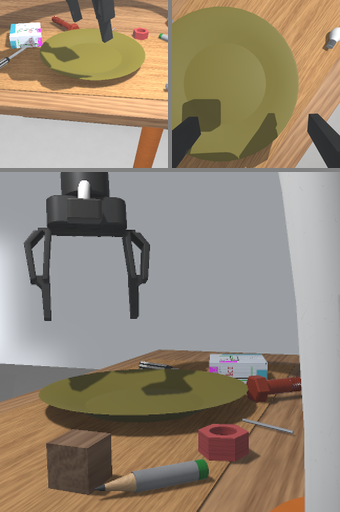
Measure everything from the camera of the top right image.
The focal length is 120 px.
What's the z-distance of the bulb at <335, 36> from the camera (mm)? 198
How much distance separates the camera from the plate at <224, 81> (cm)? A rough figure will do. 22
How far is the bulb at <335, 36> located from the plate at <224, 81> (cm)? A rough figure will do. 21
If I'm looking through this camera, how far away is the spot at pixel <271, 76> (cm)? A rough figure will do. 21
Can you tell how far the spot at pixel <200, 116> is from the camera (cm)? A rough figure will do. 22
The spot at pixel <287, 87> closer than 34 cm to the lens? Yes
